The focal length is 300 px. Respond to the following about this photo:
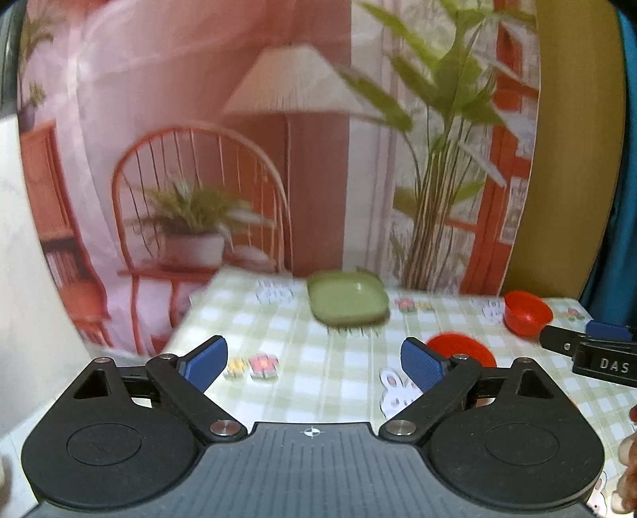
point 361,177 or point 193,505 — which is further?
point 361,177

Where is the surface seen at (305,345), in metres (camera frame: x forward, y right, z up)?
(0.463, -0.010, -0.121)

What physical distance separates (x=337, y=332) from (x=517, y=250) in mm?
467

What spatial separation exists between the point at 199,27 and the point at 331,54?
24.7 centimetres

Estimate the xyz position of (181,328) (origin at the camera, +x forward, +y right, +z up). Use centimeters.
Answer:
(48.5, -23.0, -10.5)

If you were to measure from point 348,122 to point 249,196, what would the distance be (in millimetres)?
237

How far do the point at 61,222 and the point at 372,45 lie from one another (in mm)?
807

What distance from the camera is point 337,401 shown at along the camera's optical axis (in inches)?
14.57

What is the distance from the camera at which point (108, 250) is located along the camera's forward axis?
0.627 metres

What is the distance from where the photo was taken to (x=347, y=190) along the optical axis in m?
0.551

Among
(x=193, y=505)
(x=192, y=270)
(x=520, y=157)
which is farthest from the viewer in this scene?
(x=192, y=270)

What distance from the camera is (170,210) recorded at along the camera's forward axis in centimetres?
58.4

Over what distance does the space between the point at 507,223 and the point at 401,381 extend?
415 millimetres

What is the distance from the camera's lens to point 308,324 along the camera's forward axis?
50.8 cm

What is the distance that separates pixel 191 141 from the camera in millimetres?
495

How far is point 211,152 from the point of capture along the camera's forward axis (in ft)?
1.668

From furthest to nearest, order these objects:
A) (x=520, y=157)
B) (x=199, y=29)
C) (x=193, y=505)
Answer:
(x=520, y=157)
(x=199, y=29)
(x=193, y=505)

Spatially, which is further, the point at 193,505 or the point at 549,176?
the point at 549,176

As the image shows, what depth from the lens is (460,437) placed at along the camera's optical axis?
0.170 feet

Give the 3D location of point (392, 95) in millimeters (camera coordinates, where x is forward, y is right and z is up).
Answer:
(440, 139, 299)

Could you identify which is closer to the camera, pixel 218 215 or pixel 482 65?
pixel 482 65

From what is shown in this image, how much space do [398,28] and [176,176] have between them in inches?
19.87

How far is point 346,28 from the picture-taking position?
37.5 centimetres
